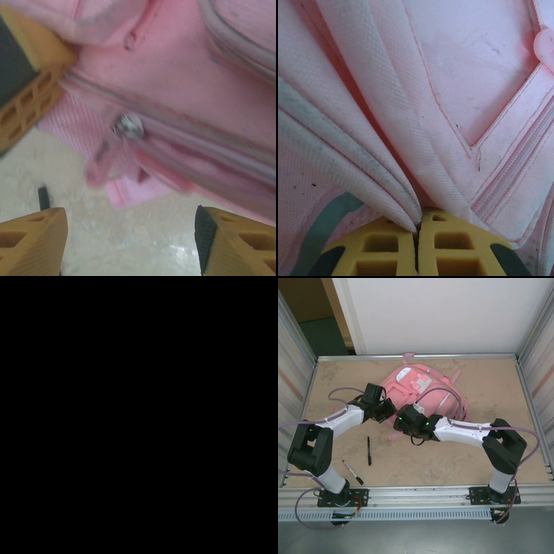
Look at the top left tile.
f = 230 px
Operator: Quick one: gripper-relative move to the metal zip slider at pixel (128, 127), all three components? Round it. Answer in a sentence.
Robot: In the end effector's own frame, reaching the metal zip slider at pixel (128, 127) takes a move of 0 cm to the left, 3 cm up and 3 cm forward.
